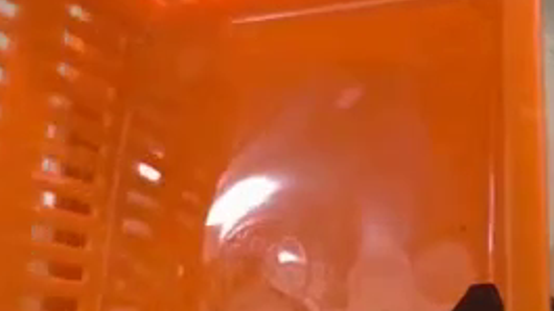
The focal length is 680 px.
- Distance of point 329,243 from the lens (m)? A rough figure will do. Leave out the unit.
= 0.17
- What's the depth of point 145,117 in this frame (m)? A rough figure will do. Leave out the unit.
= 0.20
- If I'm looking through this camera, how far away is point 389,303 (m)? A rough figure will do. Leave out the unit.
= 0.16
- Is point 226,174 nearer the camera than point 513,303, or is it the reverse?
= point 513,303
